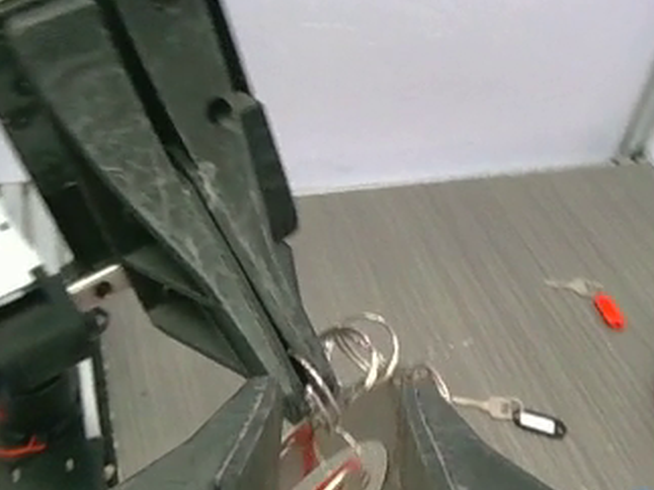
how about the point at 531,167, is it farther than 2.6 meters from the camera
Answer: No
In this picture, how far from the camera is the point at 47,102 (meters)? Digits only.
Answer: 0.199
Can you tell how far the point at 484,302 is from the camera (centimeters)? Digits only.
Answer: 79.8
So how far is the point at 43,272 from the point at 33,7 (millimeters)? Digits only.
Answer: 374
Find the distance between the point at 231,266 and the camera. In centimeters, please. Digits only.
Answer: 20.6
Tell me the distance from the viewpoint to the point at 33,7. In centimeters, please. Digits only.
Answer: 20.4
